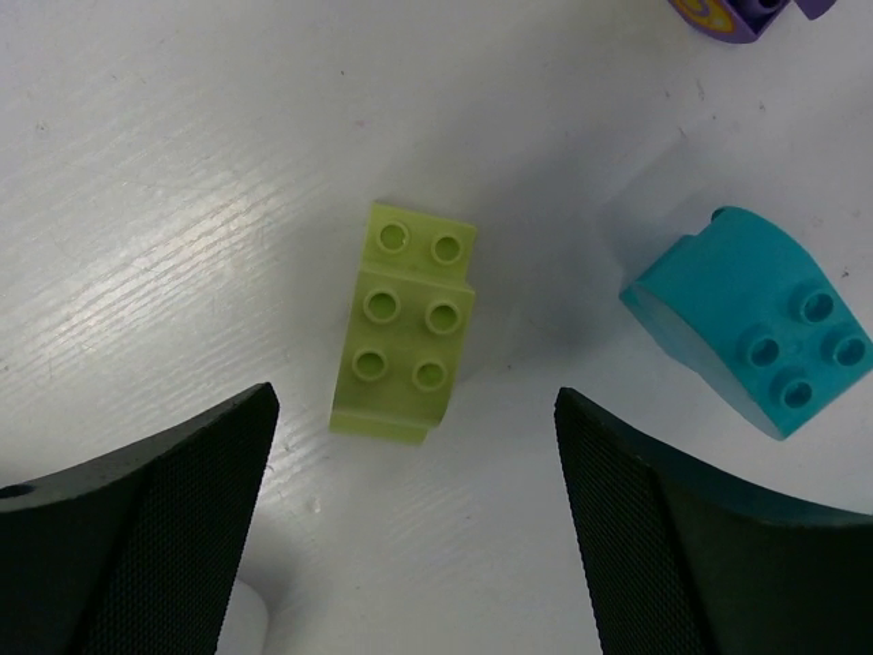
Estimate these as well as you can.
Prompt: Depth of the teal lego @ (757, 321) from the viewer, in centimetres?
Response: Its depth is about 12.6 cm.

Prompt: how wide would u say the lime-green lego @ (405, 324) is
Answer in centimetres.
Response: Approximately 3.0 cm.

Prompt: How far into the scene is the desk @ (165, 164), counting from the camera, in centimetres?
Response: I'd say 15.6 cm.

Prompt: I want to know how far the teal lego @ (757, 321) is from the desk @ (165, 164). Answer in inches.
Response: Just about 6.5 in.

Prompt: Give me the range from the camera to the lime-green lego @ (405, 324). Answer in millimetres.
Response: 136 mm from the camera.

